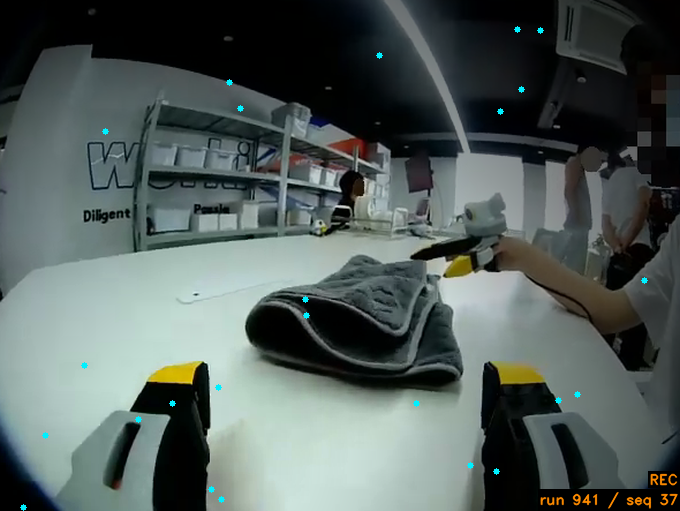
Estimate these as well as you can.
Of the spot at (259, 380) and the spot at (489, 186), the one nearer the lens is the spot at (259, 380).
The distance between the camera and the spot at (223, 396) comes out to 0.14 m.
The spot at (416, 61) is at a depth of 2.31 m.
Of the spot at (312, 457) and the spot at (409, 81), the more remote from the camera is the spot at (409, 81).
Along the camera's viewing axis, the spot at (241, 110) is 2.65 m out.
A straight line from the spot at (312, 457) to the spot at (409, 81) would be 4.05 m long.
